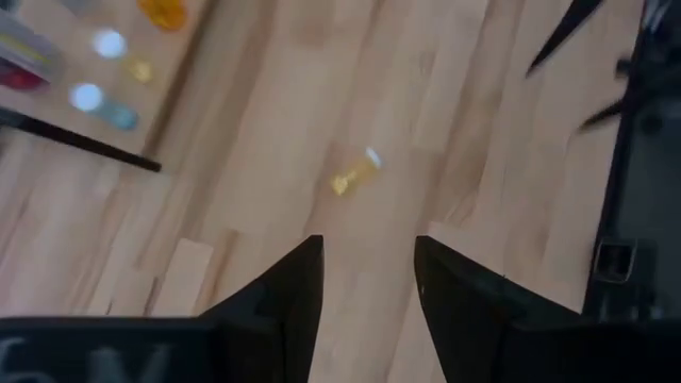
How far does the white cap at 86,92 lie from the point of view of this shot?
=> Roughly 0.308 meters from the viewpoint.
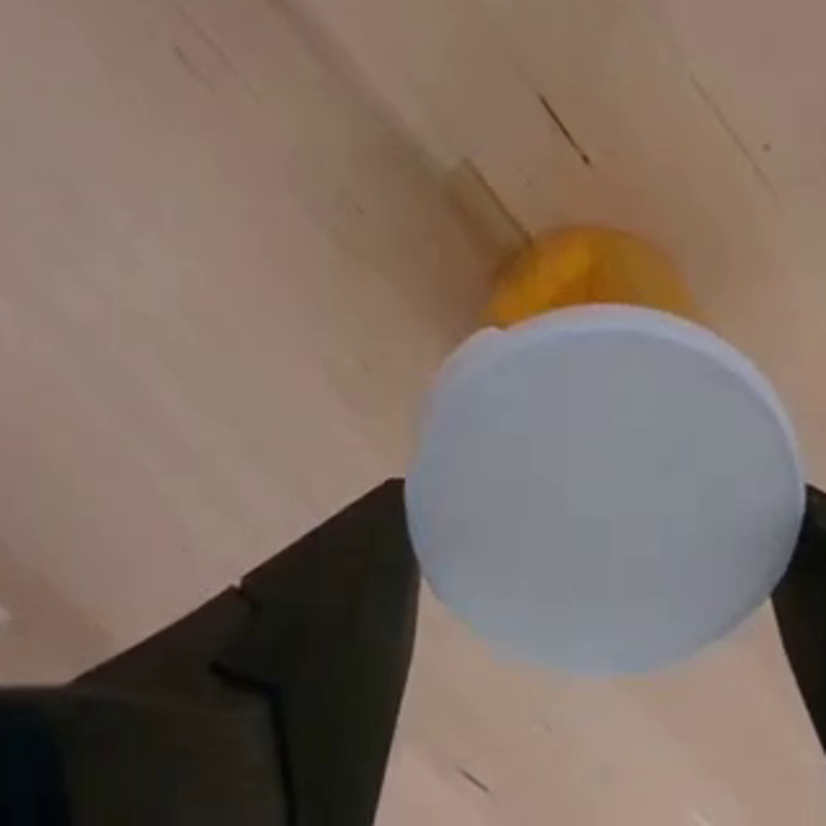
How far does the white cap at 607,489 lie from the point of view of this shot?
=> Roughly 0.090 meters from the viewpoint.
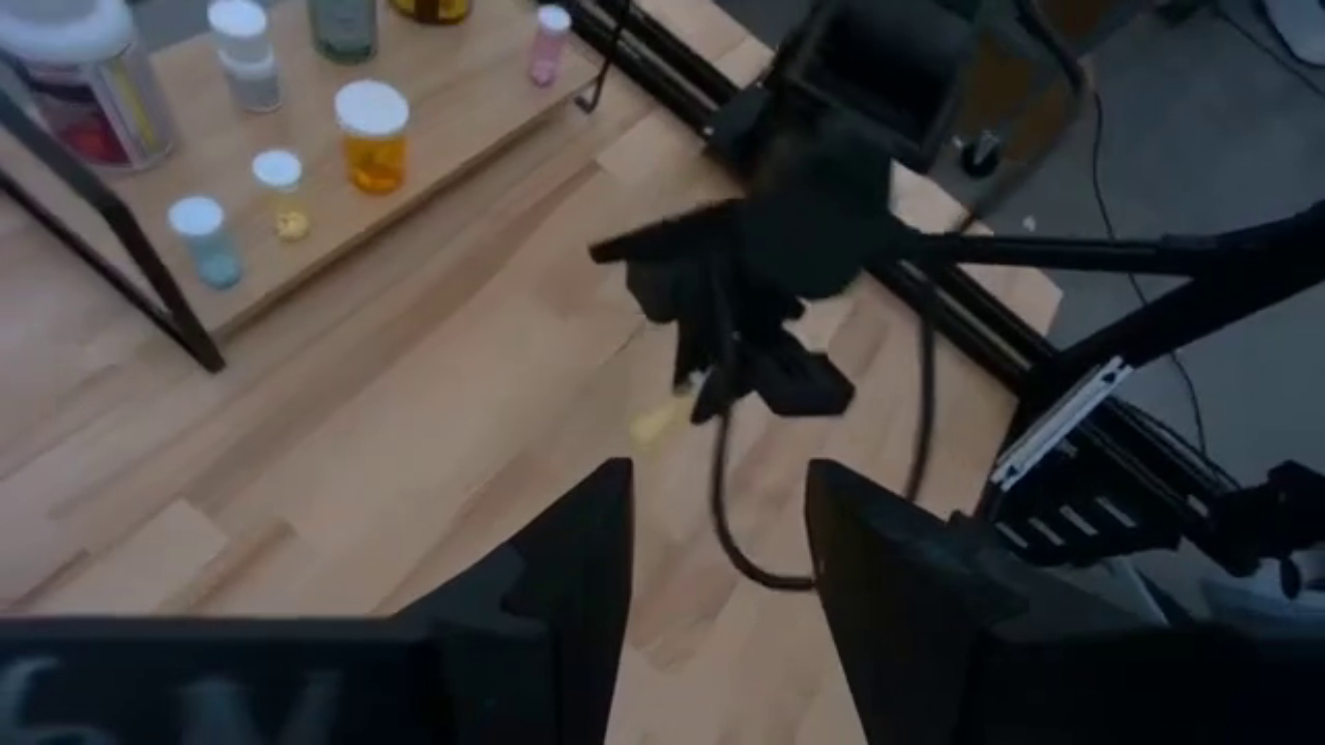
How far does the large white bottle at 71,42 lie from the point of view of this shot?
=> Roughly 0.350 meters from the viewpoint.
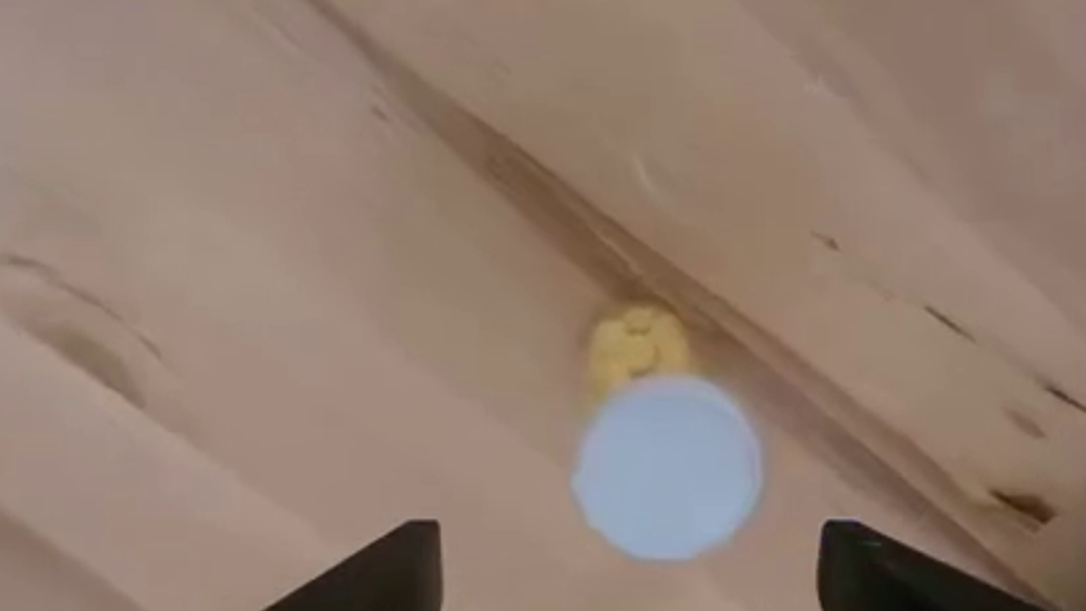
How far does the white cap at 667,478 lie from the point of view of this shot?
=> Roughly 0.117 meters from the viewpoint.
